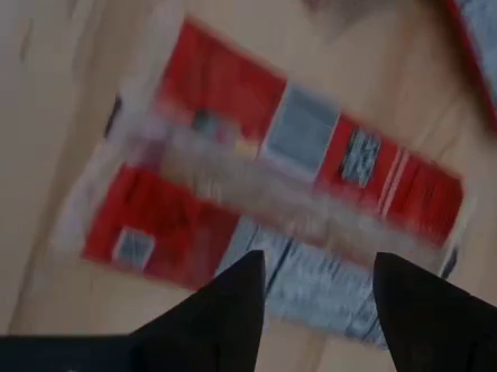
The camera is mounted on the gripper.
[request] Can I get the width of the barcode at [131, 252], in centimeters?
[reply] It's about 1.3 centimeters across.
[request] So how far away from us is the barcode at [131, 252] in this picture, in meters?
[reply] I'd estimate 0.147 meters.
